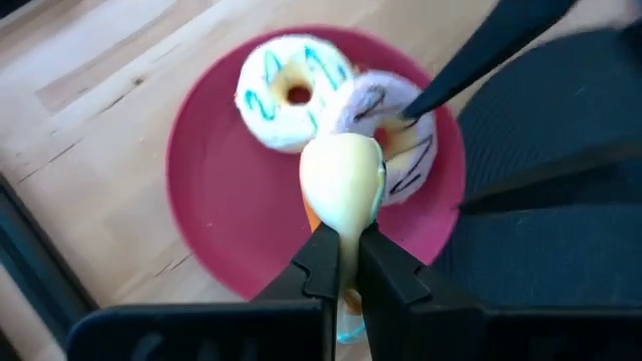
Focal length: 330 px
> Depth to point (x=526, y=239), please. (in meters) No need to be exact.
It's 0.24 meters away.
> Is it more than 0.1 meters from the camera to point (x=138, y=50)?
yes
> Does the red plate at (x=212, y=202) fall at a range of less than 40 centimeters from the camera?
yes
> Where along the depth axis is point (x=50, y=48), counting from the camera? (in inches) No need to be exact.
10 inches, roughly.
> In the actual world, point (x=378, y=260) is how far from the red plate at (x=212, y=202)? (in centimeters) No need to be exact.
Around 18 centimeters, point to point.
